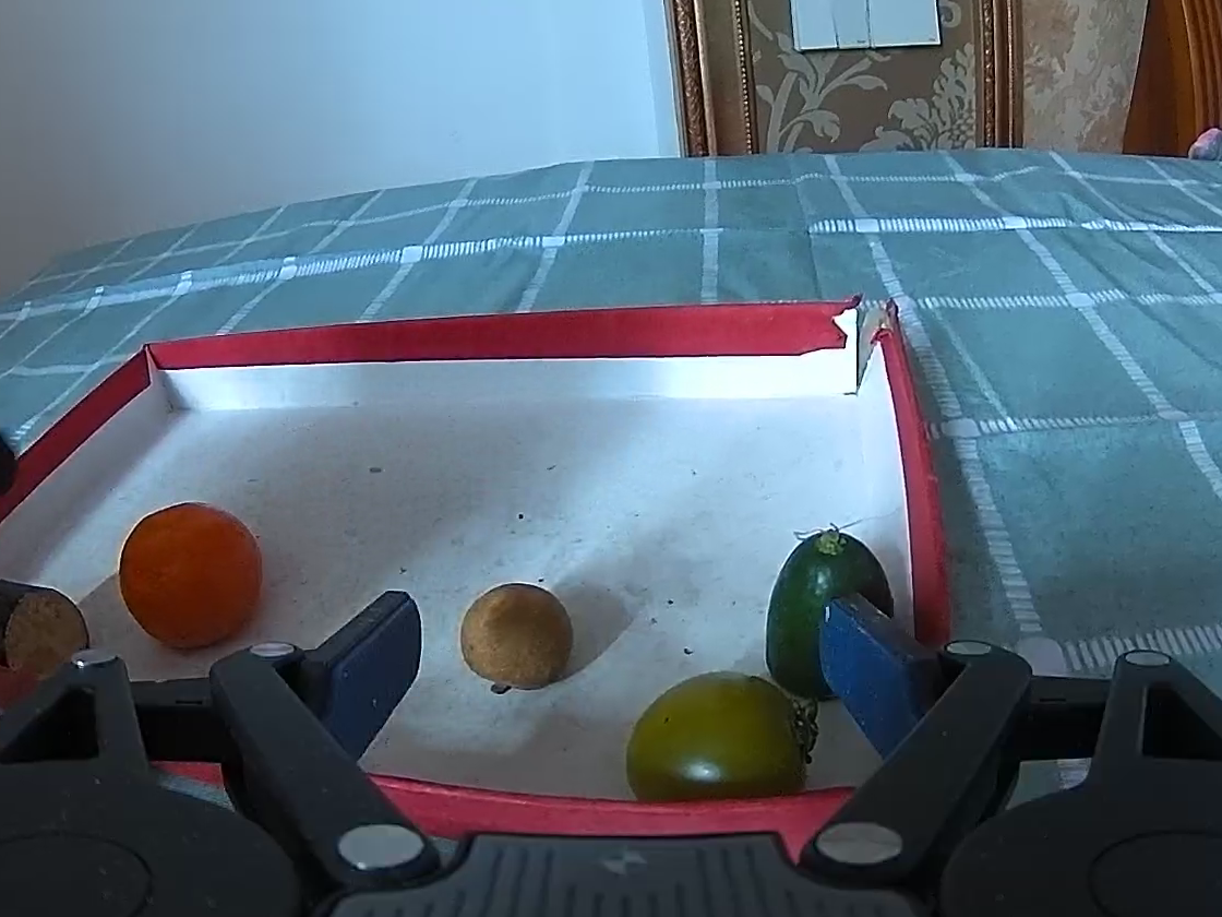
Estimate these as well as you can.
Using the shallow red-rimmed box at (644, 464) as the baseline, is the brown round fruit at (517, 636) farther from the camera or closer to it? closer
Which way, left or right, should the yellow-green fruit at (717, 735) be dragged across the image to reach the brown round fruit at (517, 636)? left
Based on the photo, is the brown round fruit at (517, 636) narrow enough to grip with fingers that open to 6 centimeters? yes
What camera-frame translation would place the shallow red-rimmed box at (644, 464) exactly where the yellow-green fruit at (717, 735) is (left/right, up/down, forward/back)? 1.1 centimeters right; 4.3 centimeters down; 12.6 centimeters back
